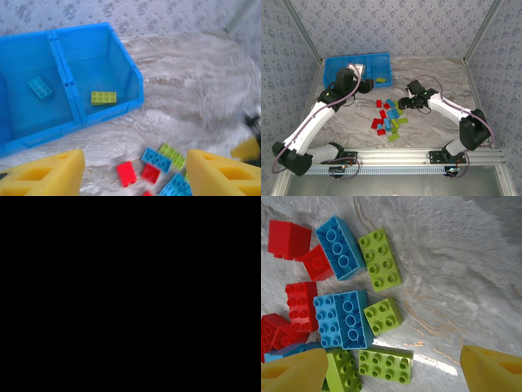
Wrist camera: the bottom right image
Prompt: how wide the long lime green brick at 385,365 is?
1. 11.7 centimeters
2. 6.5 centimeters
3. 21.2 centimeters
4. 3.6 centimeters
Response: 4

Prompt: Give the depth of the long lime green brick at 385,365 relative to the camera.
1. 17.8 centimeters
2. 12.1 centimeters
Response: 1

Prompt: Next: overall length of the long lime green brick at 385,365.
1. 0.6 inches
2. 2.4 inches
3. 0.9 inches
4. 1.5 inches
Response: 2

